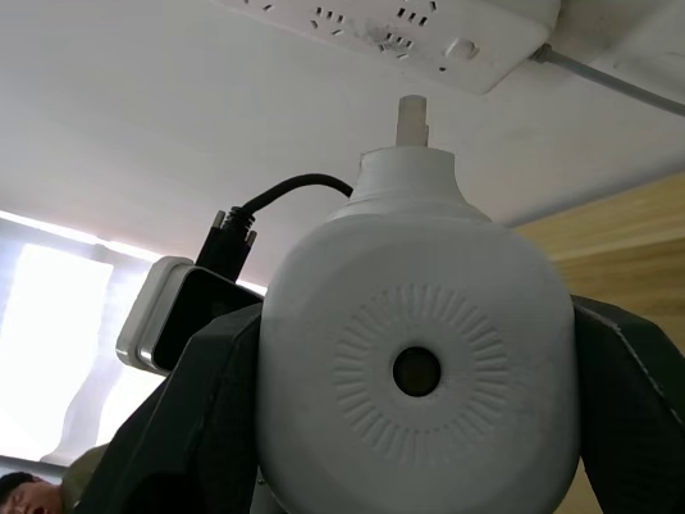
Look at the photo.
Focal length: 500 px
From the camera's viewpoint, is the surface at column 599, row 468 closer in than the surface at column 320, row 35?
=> yep
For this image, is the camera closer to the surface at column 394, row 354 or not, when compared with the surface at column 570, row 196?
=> yep
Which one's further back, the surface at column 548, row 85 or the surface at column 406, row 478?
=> the surface at column 548, row 85
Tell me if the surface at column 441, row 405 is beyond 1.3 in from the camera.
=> yep
